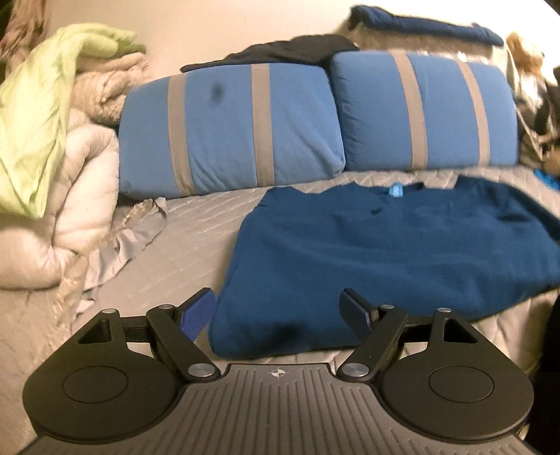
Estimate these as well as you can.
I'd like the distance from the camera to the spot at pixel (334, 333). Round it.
It's roughly 20 cm from the lens.

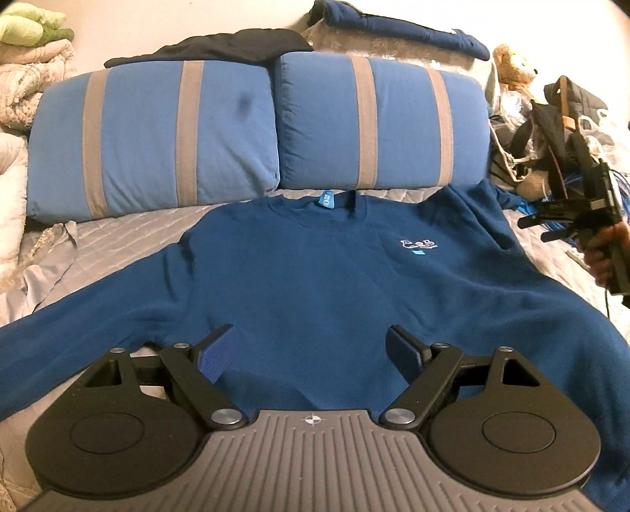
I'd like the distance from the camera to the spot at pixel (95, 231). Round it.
It's roughly 46 cm from the lens.

